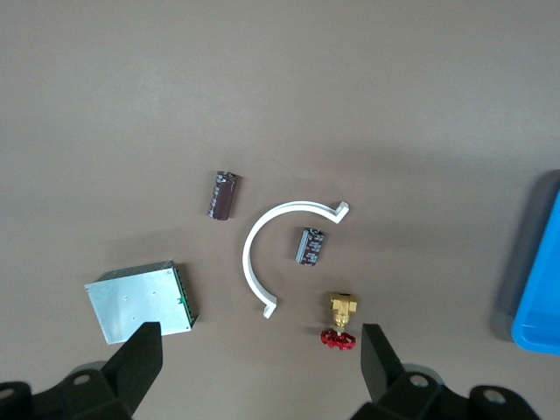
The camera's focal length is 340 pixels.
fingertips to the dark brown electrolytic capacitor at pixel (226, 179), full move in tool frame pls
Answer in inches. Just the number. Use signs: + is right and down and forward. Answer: (-2.5, -3.2, +11.2)
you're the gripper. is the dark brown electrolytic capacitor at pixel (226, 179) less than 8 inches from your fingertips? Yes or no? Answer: No
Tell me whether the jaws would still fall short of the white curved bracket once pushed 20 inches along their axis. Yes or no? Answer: No
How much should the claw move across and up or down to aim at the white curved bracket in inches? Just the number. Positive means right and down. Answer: (+2.5, -1.6)
